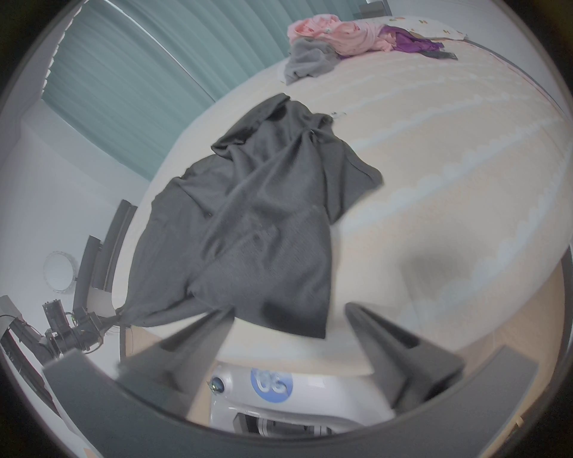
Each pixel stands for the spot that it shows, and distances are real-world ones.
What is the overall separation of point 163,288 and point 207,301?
13.1 cm

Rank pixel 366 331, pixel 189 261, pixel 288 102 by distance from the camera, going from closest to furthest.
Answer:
pixel 366 331 → pixel 189 261 → pixel 288 102

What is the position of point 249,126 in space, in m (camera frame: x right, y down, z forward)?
(-0.065, -0.181, 0.239)

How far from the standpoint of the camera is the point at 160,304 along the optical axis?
0.596 ft

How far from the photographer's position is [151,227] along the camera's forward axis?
33.5cm

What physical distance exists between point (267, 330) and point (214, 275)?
0.224 feet

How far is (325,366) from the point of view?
0.289ft

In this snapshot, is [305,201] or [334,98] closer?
[305,201]

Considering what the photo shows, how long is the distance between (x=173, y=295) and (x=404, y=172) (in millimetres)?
296

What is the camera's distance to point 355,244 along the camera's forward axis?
0.11 metres

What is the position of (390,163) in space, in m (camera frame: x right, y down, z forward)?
(0.094, -0.059, 0.116)

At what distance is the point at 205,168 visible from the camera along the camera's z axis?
28.4 cm

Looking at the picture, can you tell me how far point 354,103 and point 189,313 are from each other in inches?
13.79

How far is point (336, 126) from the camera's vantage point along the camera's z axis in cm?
16.6

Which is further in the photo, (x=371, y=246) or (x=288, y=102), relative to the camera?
(x=288, y=102)

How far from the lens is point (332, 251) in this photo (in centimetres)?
11.3

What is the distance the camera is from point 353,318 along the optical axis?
0.08 metres

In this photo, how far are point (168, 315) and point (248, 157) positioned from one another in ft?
0.84

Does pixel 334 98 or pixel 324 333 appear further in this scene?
pixel 334 98

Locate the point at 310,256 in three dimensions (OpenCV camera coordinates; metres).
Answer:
(0.017, 0.019, 0.107)

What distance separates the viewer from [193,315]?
153 millimetres

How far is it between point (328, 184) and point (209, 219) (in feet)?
0.53

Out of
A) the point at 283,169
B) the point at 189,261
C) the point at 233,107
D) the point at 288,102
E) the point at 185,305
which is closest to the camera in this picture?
the point at 283,169
